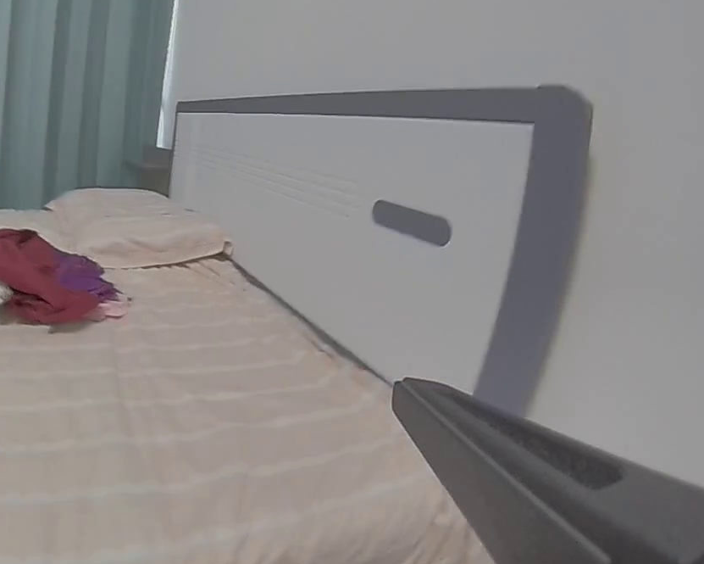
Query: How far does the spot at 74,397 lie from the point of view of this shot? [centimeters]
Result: About 50.7 cm.
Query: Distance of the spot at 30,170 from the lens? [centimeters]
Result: It's about 146.2 cm away.
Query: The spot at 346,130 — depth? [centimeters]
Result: Estimated at 75.9 cm.
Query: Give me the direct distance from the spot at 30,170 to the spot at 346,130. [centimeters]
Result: They're about 151.5 cm apart.
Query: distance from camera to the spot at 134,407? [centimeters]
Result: About 53.6 cm.
